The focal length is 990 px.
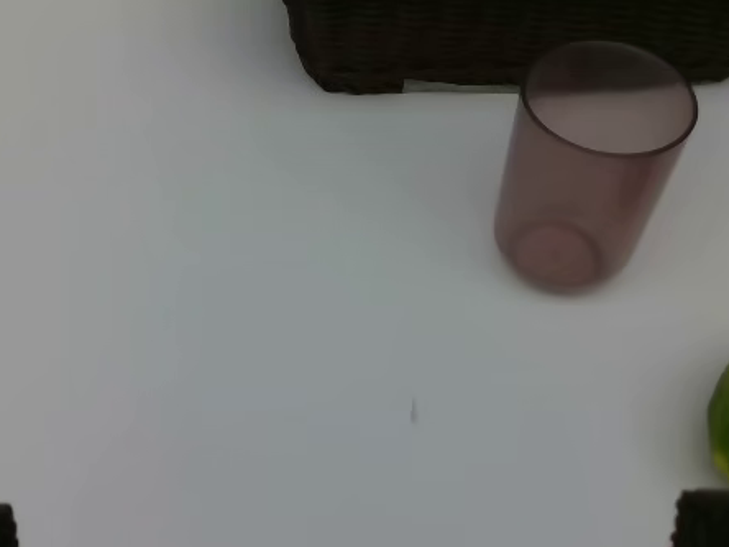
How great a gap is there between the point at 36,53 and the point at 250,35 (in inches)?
4.57

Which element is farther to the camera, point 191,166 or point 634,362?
point 191,166

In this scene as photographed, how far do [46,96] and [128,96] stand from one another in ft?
0.14

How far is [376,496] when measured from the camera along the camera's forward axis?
1.245 ft

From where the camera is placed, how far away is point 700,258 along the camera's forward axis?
46.6 centimetres

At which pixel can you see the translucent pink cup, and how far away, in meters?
(590, 165), 0.377 meters

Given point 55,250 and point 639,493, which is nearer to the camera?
point 639,493

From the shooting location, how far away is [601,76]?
0.41 meters

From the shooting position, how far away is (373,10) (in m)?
0.47

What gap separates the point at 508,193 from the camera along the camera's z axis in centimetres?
42.7

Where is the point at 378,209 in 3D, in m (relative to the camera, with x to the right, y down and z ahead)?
(0.007, -0.031, 0.478)

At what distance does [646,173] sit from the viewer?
14.97 inches

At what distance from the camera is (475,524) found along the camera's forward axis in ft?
1.23

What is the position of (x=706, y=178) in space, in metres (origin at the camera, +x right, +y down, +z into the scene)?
(0.168, -0.047, 0.502)

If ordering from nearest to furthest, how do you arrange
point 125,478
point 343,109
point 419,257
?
point 125,478, point 419,257, point 343,109

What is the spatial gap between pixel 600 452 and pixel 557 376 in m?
0.04

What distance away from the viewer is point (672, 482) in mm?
391

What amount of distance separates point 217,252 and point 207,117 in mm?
92
